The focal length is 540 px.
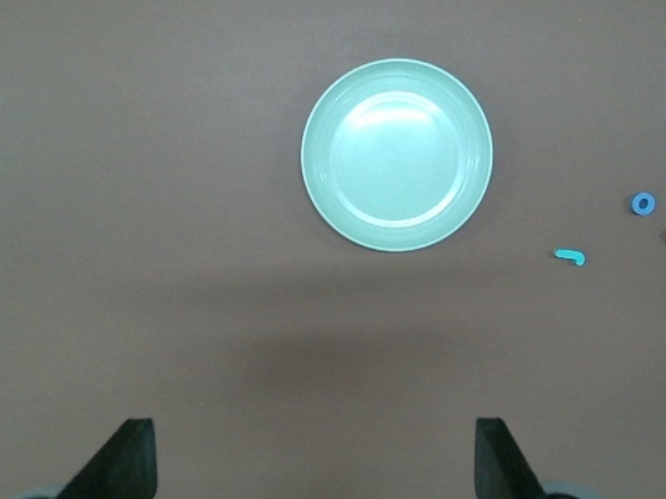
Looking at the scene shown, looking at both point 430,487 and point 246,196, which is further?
point 430,487

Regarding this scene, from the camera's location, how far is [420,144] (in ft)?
1.865

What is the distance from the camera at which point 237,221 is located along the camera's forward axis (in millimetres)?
589

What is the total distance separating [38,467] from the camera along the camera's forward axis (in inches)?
25.23

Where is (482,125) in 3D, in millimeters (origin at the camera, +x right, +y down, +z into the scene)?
(153, -128, 547)

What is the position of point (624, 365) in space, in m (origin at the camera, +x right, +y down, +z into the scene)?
(0.334, 0.133, 0.612)

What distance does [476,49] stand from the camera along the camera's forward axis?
556mm

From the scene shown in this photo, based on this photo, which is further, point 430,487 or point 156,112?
point 430,487

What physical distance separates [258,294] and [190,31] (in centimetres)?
28.7

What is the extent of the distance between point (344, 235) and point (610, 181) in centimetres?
29.8

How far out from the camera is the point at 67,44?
1.841ft

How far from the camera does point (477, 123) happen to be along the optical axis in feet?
1.806

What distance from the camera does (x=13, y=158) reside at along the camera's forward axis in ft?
1.908

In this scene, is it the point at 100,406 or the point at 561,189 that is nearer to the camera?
the point at 561,189

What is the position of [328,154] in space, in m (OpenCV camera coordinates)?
(-0.005, -0.100, 0.567)

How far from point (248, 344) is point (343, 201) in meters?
0.192

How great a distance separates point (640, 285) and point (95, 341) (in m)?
0.612

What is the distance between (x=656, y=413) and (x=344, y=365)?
1.205 ft

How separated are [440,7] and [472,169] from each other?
17.2 cm

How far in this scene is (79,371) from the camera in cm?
62.1

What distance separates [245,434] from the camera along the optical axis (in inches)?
24.81
